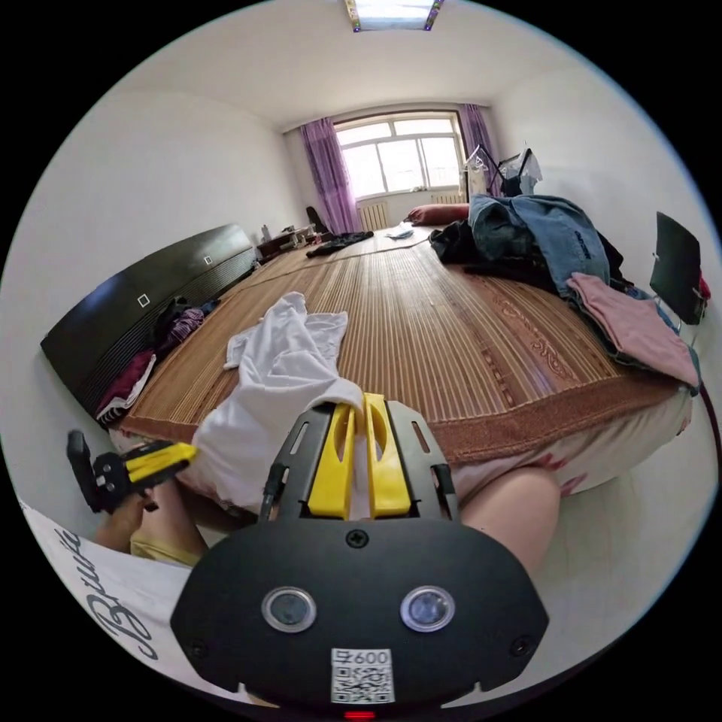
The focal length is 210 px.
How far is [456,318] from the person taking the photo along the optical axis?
525mm

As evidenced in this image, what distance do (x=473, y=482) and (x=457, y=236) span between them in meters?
0.899

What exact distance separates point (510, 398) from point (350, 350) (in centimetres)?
37.5

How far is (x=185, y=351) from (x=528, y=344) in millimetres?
1343

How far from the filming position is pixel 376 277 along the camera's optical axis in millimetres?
870

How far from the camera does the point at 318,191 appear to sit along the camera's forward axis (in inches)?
137.82

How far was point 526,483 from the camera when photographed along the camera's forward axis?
0.704 feet

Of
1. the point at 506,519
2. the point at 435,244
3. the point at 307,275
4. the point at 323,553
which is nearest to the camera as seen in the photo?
the point at 323,553

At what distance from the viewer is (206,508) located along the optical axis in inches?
21.68

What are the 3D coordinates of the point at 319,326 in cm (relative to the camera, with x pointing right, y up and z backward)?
(-13.2, 13.4, -65.2)

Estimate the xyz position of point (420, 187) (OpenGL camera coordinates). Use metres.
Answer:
(1.246, 3.844, -3.424)

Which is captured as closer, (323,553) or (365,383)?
(323,553)

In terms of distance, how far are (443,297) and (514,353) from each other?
12.87 inches

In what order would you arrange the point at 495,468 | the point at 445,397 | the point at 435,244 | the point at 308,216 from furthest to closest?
1. the point at 308,216
2. the point at 435,244
3. the point at 445,397
4. the point at 495,468

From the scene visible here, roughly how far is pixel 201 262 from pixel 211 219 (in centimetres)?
60.6

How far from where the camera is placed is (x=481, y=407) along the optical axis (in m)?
0.323

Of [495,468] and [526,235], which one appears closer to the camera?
[495,468]

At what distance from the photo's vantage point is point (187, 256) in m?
1.404

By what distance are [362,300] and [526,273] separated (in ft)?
1.951

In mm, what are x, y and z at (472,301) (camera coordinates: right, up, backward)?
(318, 194, -541)

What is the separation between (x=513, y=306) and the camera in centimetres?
46.1

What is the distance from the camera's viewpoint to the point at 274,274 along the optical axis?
1.427 metres

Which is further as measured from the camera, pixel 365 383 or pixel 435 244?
pixel 435 244
